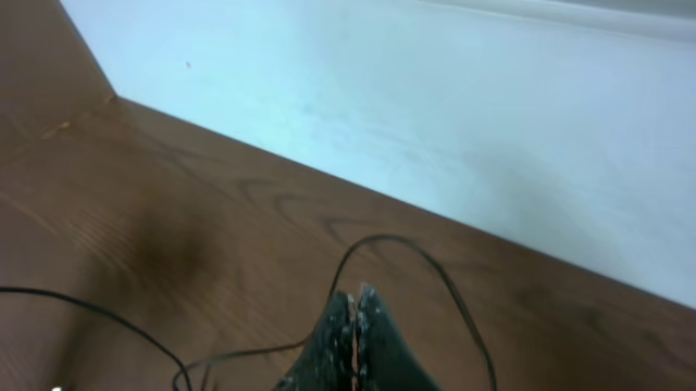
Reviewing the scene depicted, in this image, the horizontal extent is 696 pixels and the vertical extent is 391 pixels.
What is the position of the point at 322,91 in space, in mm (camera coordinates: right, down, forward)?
(-37, -169, 582)

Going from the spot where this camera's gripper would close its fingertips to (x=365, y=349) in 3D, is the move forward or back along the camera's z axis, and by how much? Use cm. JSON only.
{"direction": "back", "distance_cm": 2.9}

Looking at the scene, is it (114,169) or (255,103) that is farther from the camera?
(114,169)

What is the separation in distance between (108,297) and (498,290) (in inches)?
24.15

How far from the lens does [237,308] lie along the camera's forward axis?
53.6 centimetres

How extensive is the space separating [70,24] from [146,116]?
0.815 feet

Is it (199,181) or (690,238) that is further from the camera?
(199,181)

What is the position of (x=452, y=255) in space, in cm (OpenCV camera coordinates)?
(18.0, 10.3, 58.6)

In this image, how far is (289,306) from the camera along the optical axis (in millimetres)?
536

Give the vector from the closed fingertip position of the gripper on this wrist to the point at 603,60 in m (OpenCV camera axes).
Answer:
(0.270, -0.175, 0.271)

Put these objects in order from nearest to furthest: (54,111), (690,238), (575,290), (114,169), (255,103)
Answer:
(690,238) → (575,290) → (255,103) → (114,169) → (54,111)

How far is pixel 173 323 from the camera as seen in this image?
0.525m

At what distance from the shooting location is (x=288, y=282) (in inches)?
22.13

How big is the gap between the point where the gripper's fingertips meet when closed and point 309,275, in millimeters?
488

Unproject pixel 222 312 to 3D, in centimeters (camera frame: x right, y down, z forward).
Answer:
(-18.5, 17.9, 53.3)

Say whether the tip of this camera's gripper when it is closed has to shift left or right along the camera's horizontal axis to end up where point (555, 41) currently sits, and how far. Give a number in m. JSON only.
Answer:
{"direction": "right", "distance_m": 0.226}

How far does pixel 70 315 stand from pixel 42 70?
1.906ft

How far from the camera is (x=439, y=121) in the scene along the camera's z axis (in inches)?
20.14

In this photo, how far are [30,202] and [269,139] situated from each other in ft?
1.586

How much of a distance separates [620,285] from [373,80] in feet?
1.623

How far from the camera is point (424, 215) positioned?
642 millimetres

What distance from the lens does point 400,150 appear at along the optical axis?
1.922 ft

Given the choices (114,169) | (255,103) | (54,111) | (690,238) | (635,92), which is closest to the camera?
(635,92)

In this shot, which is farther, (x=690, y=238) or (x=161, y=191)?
(x=161, y=191)

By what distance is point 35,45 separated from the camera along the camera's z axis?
75.1cm

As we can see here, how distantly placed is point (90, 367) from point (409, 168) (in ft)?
1.829

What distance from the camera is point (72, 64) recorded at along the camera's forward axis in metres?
0.828
